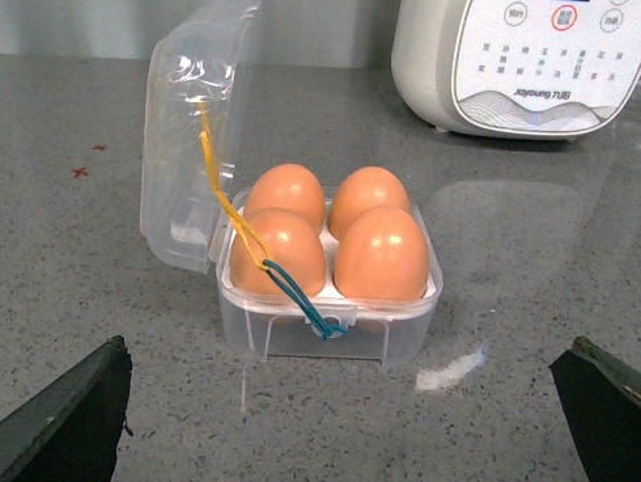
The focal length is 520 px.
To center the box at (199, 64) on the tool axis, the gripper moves 4 cm left and 4 cm up.
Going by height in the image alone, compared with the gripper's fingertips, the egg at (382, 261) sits higher.
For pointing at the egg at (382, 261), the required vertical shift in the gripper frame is down.
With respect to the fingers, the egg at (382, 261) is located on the right.
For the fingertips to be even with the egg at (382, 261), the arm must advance 11 cm.
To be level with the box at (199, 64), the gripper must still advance 10 cm.
